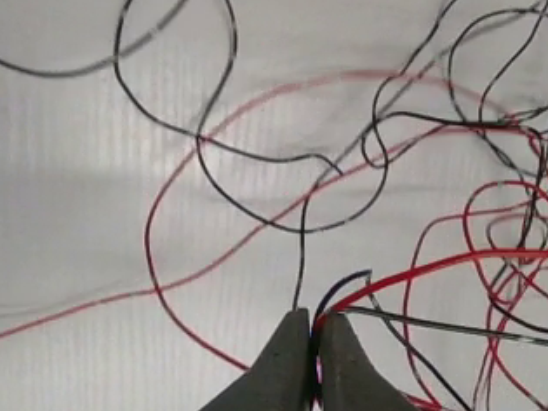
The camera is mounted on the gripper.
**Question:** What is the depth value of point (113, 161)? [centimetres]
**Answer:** Its depth is about 26.6 cm.

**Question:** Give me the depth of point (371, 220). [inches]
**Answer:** Its depth is about 12.1 in.

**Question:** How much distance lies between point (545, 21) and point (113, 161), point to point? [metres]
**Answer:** Just about 0.209 m.

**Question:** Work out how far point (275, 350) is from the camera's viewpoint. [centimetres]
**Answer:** It's 11.3 cm away.

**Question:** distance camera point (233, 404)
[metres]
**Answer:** 0.090 m.

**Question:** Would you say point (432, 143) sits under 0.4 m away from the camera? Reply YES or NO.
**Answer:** YES

